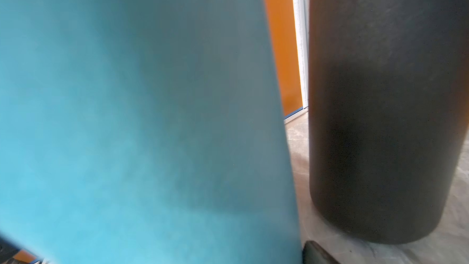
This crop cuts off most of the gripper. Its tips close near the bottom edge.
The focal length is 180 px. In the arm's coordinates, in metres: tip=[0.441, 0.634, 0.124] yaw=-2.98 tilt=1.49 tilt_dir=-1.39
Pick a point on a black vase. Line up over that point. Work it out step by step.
Black vase: at (392, 46)
Going straight down, the gripper lands: below the image
Gap right in the image ≈ 0.111 m
Gap up in the image ≈ 0.045 m
Image right, in the arm's axes = (cos(yaw), sin(yaw)) = (cos(-2.98), sin(-2.98)) = (-0.987, -0.161)
Image up, in the arm's axes = (-sin(yaw), cos(yaw)) = (0.161, -0.987)
Move = gap right · image right + gap up · image up = 0.111 · (-0.987, -0.161) + 0.045 · (0.161, -0.987) = (-0.102, -0.062) m
Goal = tip + move = (0.441, 0.634) + (-0.102, -0.062) = (0.339, 0.572) m
Distance to move = √((-0.102)² + (-0.062)²) = 0.119 m
Lined up already (within 0.02 m)? 0.119 ≥ 0.02, so no
